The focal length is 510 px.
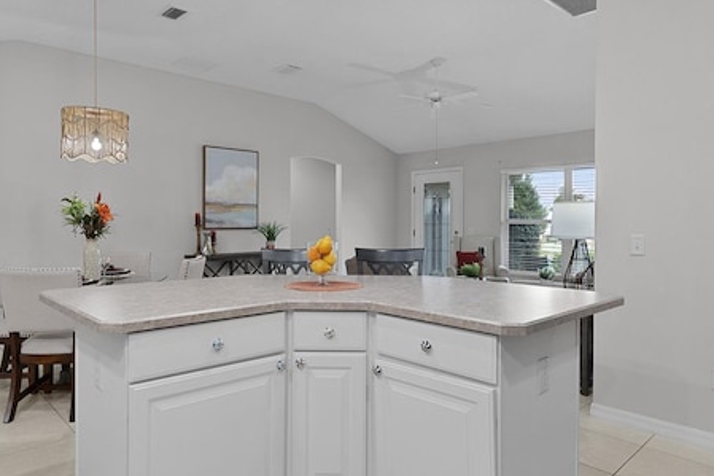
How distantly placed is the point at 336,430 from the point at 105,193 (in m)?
4.17

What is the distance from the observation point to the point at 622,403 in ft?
9.90

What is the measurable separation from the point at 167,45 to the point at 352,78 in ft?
6.66

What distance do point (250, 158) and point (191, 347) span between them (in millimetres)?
4803

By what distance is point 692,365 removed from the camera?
2766 millimetres

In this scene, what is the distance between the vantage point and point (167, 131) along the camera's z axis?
553 centimetres

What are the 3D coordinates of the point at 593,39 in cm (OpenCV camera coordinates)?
(207, -174, 447)

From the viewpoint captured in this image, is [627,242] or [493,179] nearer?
[627,242]

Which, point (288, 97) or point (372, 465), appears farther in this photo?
point (288, 97)

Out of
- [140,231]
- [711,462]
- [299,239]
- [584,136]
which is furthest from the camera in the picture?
[299,239]

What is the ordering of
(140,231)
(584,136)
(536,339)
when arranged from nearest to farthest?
(536,339)
(140,231)
(584,136)

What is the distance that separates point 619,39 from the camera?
9.88 feet

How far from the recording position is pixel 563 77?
521 centimetres

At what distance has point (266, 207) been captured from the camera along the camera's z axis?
637cm

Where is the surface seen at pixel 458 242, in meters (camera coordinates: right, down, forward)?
(1.44, 0.07, 7.27)

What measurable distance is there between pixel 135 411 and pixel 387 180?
698cm

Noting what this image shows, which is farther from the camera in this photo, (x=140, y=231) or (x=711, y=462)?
(x=140, y=231)

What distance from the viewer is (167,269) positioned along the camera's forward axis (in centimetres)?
559

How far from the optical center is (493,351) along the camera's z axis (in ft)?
5.08

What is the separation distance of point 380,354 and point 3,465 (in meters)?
1.97

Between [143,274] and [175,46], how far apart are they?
2168 mm

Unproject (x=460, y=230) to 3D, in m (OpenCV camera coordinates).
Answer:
(1.56, -0.12, 7.73)

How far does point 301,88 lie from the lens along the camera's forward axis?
20.5 feet
